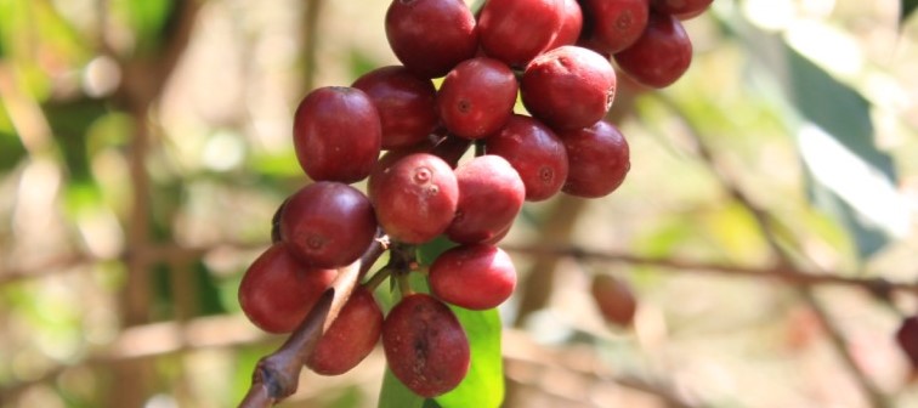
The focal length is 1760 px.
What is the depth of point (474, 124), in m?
0.27
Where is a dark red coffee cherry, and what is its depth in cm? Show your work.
Pixel: (281, 289)
Endpoints: (242, 309), (334, 270)
Apparent size = sqrt((334 - 242)^2 + (309 - 270)^2) = 100 px
True size: about 1.5 cm
Distance = focal length * true size / apparent size = 1760 * 1.5 / 100 = 26.4 cm
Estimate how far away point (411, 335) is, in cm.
26.2
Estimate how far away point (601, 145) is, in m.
0.29
